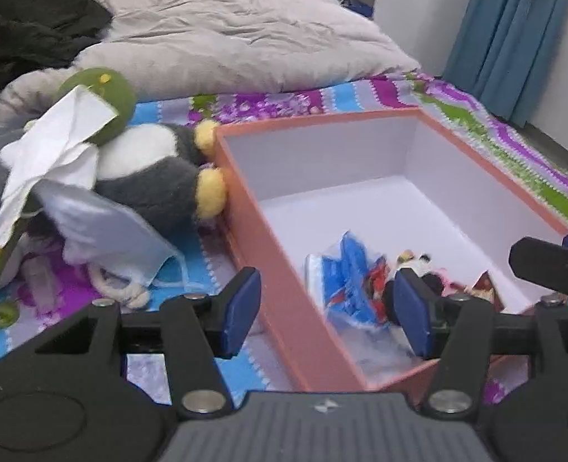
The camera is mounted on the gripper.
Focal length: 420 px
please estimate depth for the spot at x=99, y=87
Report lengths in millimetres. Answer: 420 mm
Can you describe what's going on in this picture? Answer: A dark gripper with blue-grey pads is reaching over a colourful patterned cloth. On the cloth is an open pinkish box with a pale interior and a few small items inside, including something blue and shiny. To the left are a grey and white plush toy and some pale, thin items, with a rumpled light-coloured fabric behind.
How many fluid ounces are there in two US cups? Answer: There are 16 US fluid ounces in two US cups.
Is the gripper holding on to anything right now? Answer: No, the gripper doesn't appear to be holding anything; its fingers are open over the scene.
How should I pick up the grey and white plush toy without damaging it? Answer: Squeeze its soft body gently.
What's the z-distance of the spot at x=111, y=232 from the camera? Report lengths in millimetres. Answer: 391 mm
